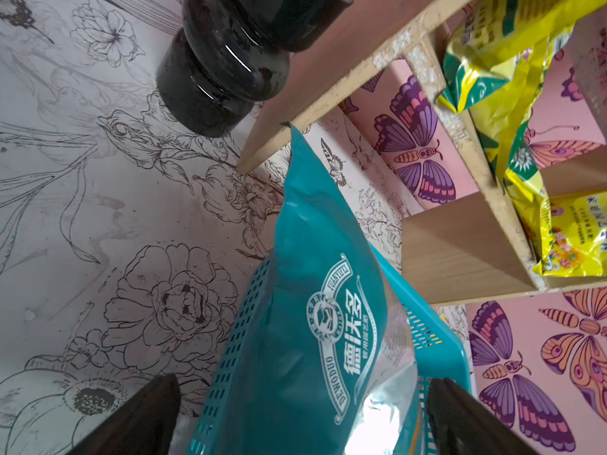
Projected onto the approach axis, the distance from the fingertips to the blue basket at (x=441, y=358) comes to 19 cm.
Relative to the gripper, the blue basket is on the right.
